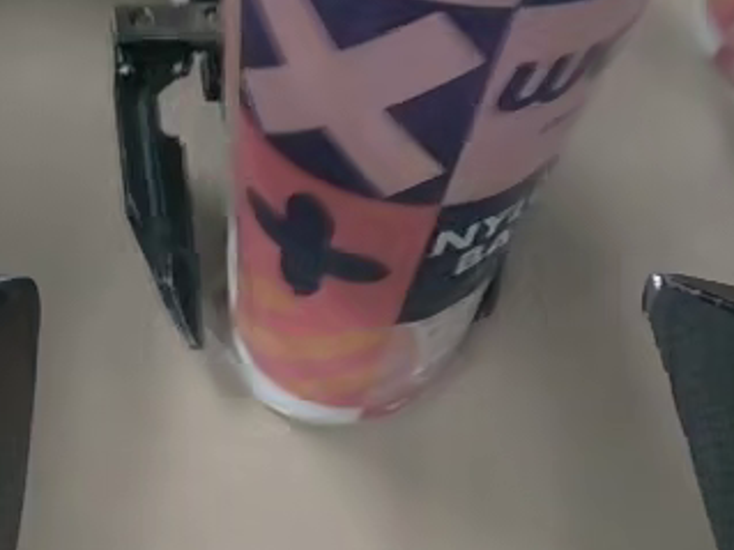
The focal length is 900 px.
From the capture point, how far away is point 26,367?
0.294 feet

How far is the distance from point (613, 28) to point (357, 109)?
3.6cm

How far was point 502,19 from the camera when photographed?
0.115m

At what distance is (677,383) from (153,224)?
13.6cm

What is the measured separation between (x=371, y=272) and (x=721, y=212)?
139mm

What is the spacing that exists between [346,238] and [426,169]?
0.075 ft

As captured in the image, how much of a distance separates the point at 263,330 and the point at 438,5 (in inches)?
3.96

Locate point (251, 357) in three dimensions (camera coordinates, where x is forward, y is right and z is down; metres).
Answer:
(0.213, -0.028, 0.019)

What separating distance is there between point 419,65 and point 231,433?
118mm

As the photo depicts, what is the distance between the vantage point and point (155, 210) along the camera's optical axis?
0.677ft

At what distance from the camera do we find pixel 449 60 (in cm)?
12.0

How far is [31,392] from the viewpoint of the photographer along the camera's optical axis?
0.093 metres

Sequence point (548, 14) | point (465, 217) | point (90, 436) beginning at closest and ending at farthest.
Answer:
point (548, 14)
point (465, 217)
point (90, 436)

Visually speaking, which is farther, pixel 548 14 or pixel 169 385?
pixel 169 385

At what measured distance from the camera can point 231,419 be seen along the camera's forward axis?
21.3 centimetres

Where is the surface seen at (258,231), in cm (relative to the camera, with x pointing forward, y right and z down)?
(16.6, -2.0, -0.8)

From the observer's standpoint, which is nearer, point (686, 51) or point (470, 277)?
point (470, 277)

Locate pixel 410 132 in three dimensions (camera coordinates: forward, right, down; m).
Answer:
(0.131, 0.006, -0.021)

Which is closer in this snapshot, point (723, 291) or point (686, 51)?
point (723, 291)

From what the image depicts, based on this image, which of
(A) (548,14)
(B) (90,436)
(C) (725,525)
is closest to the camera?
(C) (725,525)

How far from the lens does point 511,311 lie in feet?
0.773

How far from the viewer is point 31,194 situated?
9.33 inches

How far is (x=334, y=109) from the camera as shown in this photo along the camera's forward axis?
0.130 metres
